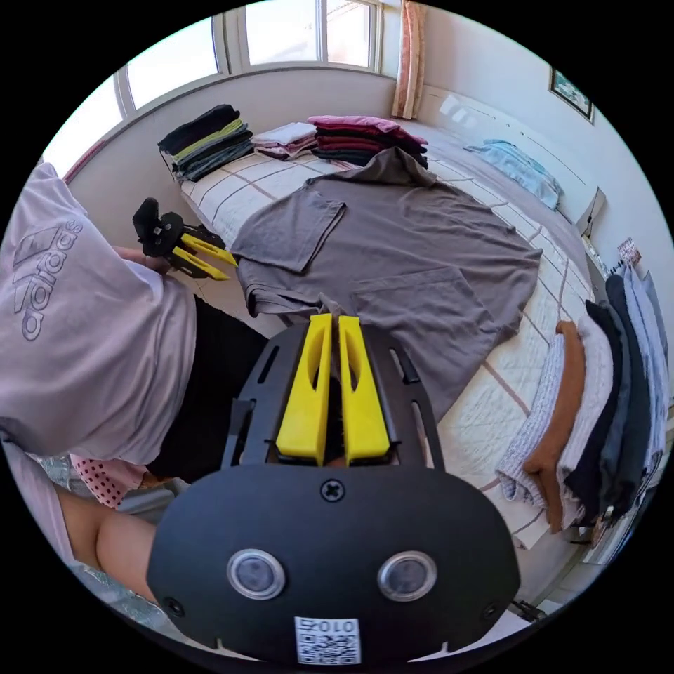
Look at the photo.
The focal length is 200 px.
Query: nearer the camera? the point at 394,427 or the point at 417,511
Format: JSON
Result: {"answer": "point at 417,511"}
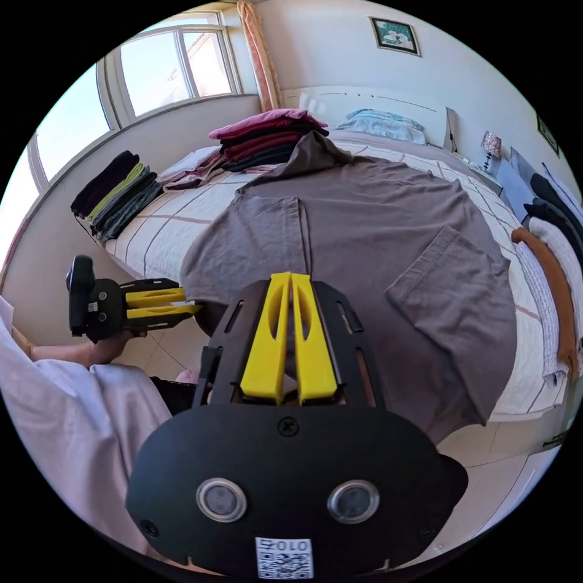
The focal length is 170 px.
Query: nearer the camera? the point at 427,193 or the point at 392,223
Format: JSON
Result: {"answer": "point at 392,223"}
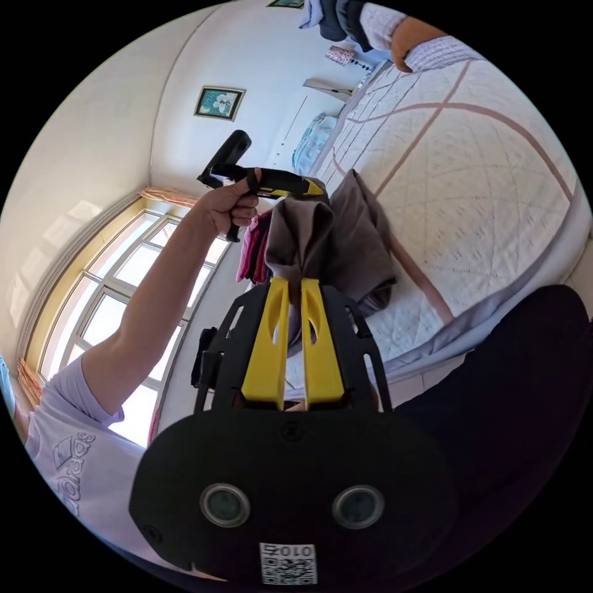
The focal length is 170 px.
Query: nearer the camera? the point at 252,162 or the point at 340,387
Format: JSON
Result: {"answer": "point at 340,387"}
